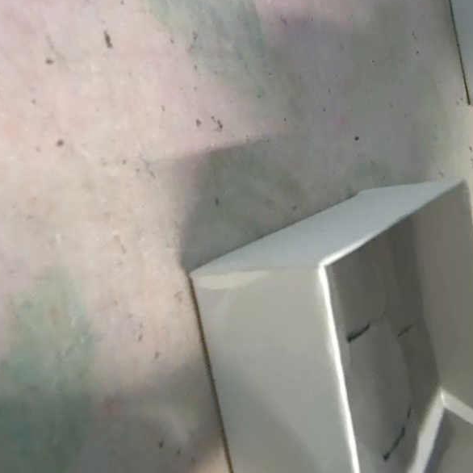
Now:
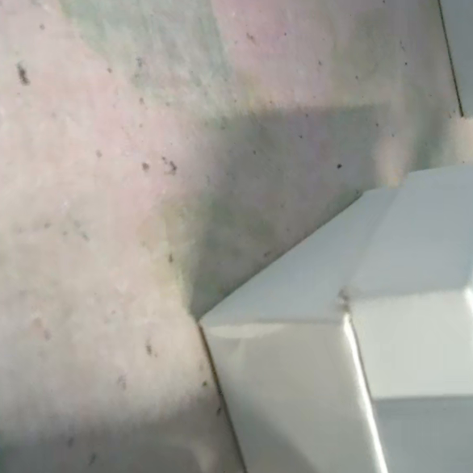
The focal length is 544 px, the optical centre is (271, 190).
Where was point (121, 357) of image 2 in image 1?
[179, 275]
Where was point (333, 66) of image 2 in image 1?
[353, 50]
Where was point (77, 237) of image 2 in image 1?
[146, 174]
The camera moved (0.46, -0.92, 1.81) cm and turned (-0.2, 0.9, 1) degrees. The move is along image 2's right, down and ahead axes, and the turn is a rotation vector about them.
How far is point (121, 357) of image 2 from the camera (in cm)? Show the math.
Same point in image 1: (179, 275)
Lens distortion: small, but non-square pixels can throw off triangulation
Estimated depth: about 8.6 cm
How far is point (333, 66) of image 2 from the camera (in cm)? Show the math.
Same point in image 1: (353, 50)
Lens distortion: small, but non-square pixels can throw off triangulation
Estimated depth: about 14.3 cm
